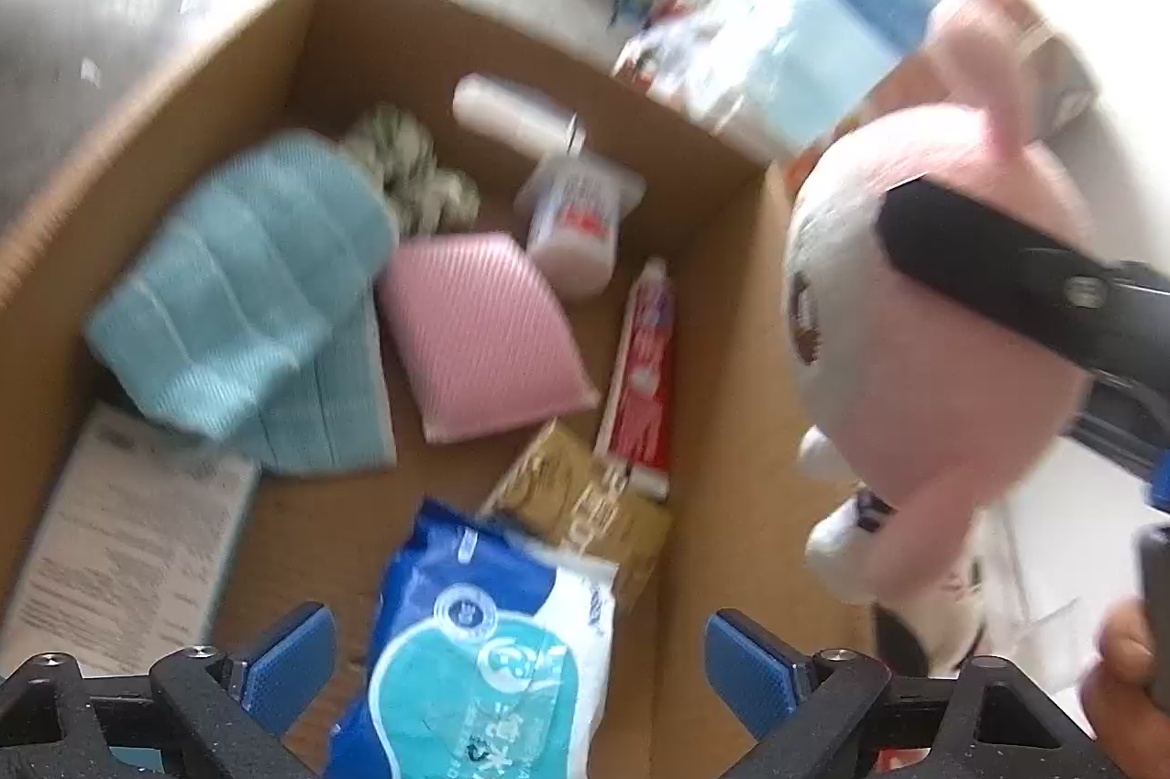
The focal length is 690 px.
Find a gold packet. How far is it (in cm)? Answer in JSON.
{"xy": [583, 502], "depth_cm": 28.2}
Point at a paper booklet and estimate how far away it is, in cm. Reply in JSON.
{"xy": [124, 530], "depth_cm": 19.9}
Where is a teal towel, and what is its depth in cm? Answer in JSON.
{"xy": [243, 319], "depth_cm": 22.7}
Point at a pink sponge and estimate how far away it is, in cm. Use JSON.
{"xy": [481, 329], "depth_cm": 30.0}
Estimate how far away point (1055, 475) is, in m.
0.55
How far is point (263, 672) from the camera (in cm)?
10.4
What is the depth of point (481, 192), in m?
0.39
